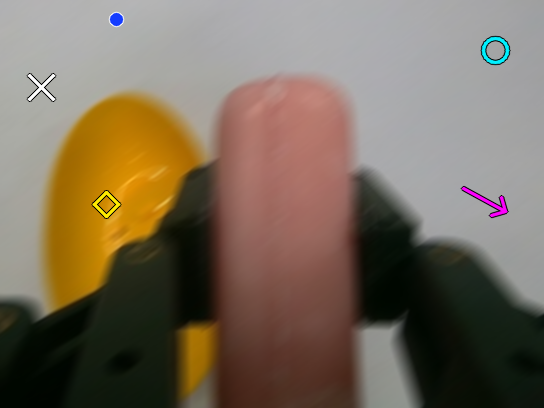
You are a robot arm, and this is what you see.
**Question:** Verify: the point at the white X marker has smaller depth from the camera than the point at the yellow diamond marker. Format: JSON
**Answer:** {"estimate": false}

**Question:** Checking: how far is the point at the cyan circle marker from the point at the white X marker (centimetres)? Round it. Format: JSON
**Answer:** {"estimate_cm": 29}

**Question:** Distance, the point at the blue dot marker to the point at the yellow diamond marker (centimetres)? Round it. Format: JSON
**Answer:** {"estimate_cm": 13}

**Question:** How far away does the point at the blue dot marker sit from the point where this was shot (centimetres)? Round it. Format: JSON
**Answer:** {"estimate_cm": 23}

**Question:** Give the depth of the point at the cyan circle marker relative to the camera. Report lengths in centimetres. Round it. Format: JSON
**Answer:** {"estimate_cm": 25}

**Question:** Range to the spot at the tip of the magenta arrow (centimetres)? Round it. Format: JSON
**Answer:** {"estimate_cm": 22}

